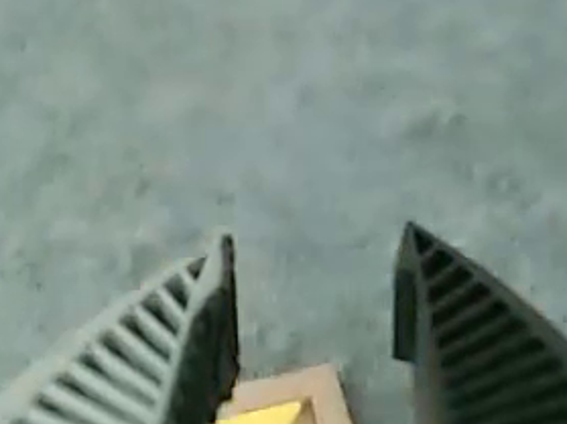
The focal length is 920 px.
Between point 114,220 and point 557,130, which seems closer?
point 114,220

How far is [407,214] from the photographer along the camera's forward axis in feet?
1.115

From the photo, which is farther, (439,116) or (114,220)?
(439,116)

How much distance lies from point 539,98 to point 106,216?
18.1 cm

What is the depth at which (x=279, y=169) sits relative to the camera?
34.8cm

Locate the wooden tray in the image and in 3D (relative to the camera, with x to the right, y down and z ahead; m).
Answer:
(330, 400), at (0.015, 0.058, 0.291)

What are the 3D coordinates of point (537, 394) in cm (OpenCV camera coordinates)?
(2.6, 1.9, 9.5)

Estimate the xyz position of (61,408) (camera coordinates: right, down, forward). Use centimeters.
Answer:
(-2.2, 1.9, 9.5)

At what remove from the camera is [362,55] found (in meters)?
0.383

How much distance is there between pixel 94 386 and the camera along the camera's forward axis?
9.7cm

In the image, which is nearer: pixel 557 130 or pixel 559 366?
pixel 559 366

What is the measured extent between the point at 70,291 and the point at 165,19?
132 mm

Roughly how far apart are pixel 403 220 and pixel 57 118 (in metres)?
0.138

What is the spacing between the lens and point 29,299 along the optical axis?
1.032 ft

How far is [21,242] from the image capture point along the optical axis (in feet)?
1.071

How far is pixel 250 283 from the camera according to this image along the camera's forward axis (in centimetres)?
32.1

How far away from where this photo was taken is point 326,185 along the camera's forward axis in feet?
1.132

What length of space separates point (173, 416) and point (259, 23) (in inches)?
12.26
